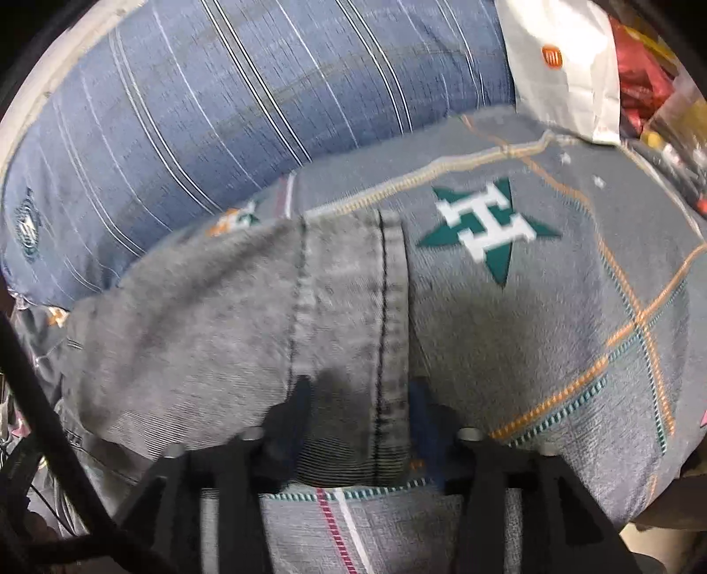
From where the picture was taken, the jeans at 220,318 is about 0.162m away.
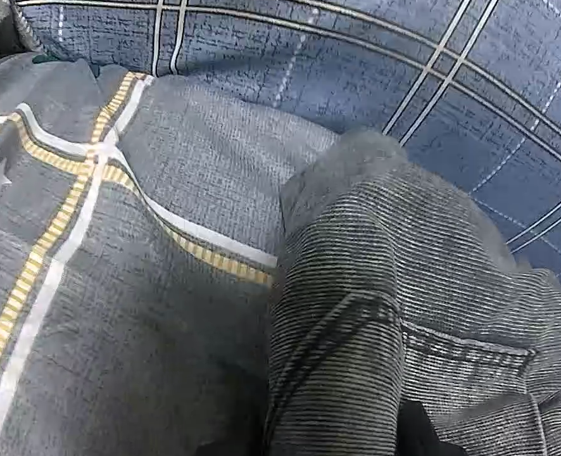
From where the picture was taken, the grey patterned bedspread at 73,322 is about 0.117m away.
